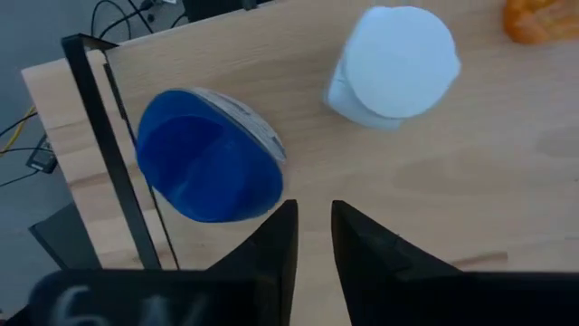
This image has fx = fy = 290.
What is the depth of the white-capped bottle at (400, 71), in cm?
10.5
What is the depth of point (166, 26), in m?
1.10
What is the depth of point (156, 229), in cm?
21.0
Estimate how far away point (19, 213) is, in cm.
122.1
